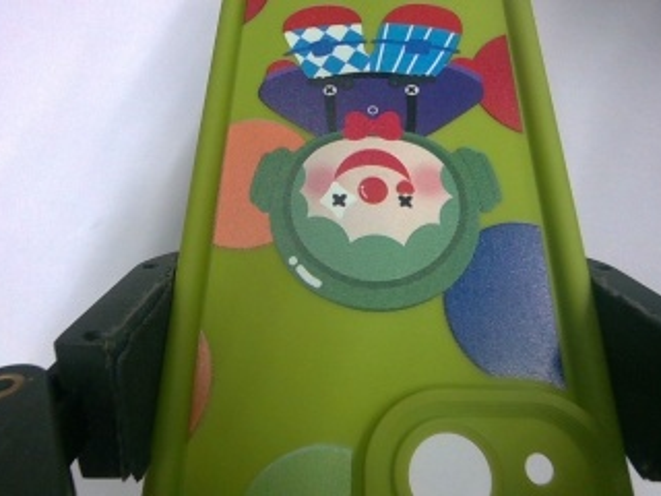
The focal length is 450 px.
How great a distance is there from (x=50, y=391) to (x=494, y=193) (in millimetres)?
75

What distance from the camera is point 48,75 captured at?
20.6cm

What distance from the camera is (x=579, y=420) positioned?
0.06m

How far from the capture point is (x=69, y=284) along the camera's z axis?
6.88 inches

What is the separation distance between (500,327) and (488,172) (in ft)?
0.09

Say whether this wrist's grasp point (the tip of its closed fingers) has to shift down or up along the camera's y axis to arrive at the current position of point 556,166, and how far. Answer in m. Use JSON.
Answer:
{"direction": "up", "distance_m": 0.022}

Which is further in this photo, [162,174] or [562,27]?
[562,27]

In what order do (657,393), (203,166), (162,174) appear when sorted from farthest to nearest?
1. (162,174)
2. (203,166)
3. (657,393)

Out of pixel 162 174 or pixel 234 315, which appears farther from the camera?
pixel 162 174

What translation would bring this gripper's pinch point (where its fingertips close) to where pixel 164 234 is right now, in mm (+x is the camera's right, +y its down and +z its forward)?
(-76, -13, 68)

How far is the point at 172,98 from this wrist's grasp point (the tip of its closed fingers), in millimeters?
142

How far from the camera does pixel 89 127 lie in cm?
19.7

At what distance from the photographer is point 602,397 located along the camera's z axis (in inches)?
2.63

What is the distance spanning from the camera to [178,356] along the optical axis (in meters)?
0.07

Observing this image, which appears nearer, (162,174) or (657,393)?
(657,393)

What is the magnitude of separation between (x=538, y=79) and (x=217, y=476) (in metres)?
0.09

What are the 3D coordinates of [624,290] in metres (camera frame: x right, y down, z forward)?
(0.047, 0.007, 0.071)

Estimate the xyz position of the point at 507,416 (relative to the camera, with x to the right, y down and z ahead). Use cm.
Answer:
(2.6, 2.5, 6.6)

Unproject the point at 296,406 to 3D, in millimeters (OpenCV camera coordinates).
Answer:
(-5, 25, 70)

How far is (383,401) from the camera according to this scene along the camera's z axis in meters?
0.07

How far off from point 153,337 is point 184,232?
0.02 m

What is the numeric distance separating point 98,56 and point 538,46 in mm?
200

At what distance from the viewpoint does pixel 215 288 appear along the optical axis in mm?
77

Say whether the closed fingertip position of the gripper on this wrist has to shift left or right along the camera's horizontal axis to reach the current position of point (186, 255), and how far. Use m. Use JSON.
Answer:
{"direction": "left", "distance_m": 0.034}

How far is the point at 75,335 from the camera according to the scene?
2.37 inches

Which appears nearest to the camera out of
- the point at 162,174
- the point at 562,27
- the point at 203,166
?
the point at 203,166

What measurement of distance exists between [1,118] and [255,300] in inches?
7.67
